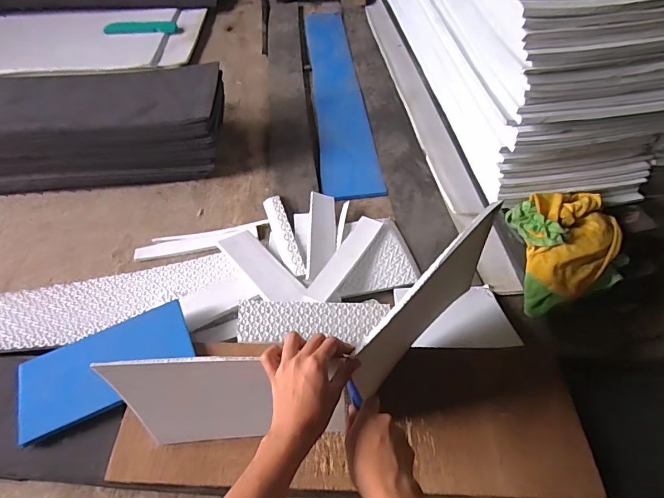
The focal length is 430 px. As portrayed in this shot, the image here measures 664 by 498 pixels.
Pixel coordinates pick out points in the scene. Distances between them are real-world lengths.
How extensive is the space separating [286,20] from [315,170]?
1002mm

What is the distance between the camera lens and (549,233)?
79.6 centimetres

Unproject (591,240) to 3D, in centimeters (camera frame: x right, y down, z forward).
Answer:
(46.8, -1.5, 79.5)

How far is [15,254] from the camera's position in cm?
98.1

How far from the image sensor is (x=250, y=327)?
761 mm

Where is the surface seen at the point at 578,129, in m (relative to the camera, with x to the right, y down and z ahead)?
(0.421, -0.205, 0.760)

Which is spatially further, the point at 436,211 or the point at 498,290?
the point at 436,211

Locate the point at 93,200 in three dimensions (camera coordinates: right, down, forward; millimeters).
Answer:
(-630, -126, 1113)

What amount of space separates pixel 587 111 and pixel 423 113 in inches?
22.92

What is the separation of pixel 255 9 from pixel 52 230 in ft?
4.453

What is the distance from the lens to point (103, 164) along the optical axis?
1.058m

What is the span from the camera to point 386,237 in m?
0.973

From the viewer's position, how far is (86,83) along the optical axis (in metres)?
1.141

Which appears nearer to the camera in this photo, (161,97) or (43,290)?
(43,290)

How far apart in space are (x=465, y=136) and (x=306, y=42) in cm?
94.5

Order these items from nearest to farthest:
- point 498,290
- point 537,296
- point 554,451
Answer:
1. point 554,451
2. point 537,296
3. point 498,290

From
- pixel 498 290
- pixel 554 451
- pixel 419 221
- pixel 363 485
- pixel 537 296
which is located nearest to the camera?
pixel 363 485

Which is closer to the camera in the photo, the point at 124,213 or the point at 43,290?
the point at 43,290

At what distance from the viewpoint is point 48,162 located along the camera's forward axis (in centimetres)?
101.8

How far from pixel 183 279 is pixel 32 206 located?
0.521 m

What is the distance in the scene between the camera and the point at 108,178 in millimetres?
1106

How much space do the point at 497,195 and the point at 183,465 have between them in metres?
0.730

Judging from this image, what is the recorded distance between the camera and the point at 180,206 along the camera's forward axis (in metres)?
1.094
